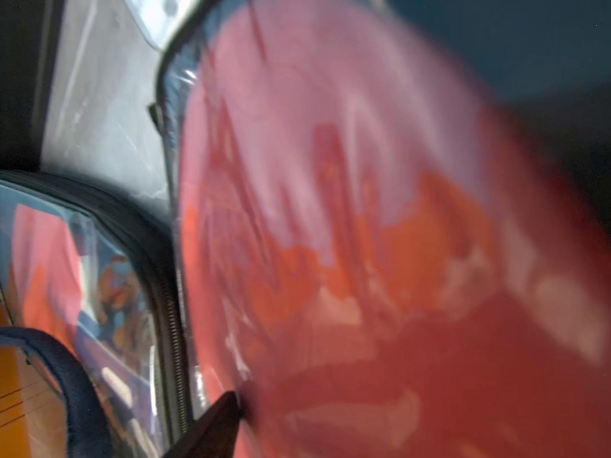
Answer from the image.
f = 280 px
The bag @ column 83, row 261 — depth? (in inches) 7.1 in.
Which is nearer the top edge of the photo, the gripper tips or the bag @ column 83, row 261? The bag @ column 83, row 261.
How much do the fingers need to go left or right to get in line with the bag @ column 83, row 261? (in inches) 6.7 in left.
